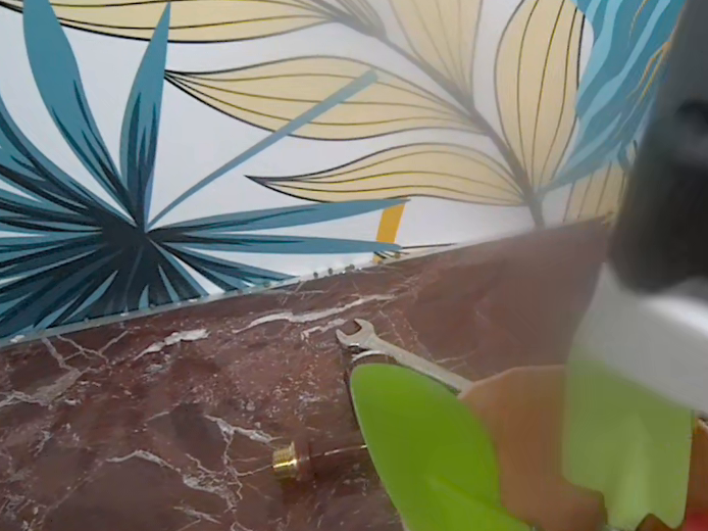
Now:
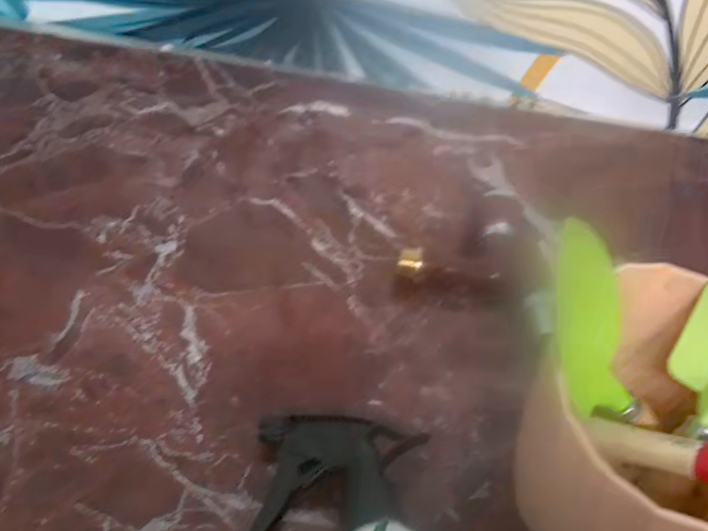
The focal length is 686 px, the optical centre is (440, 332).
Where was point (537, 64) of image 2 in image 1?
[385, 218]
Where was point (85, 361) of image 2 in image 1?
out of view
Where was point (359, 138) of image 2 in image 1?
[221, 354]
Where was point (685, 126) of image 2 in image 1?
[552, 219]
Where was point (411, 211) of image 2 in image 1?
[287, 406]
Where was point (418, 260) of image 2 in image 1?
[293, 457]
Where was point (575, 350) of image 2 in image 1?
[441, 502]
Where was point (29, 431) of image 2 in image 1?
out of view
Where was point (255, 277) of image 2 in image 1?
out of view
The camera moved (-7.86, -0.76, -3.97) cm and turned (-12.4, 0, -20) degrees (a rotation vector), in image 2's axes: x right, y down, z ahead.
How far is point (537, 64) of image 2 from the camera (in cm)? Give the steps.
Same point in image 1: (385, 218)
Lens distortion: small, but non-square pixels can throw off triangulation
Depth by eye ~ 62.4 cm
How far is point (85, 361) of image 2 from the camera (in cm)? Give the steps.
Same point in image 1: out of view, so can't triangulate
Depth by eye ~ 39.8 cm
